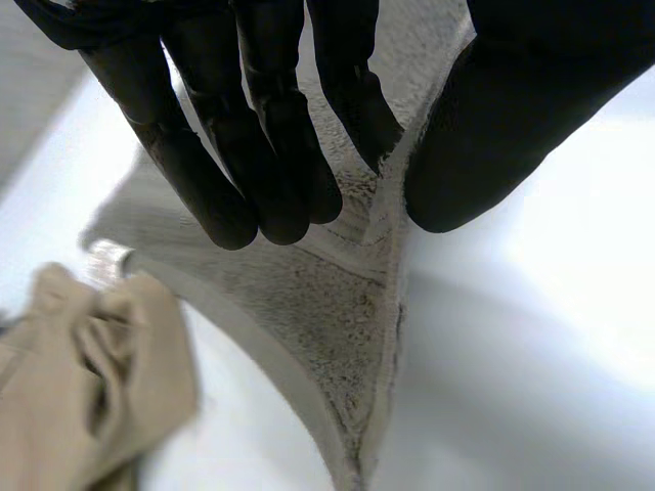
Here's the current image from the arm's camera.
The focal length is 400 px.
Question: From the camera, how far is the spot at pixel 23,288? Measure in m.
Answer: 0.456m

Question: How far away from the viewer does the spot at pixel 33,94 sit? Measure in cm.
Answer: 59.5cm

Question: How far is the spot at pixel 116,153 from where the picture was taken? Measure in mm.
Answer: 478mm

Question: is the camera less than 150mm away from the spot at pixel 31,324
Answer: no

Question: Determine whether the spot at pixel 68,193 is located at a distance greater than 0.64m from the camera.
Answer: no

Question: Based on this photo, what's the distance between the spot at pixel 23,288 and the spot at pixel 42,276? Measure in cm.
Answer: 11.6cm

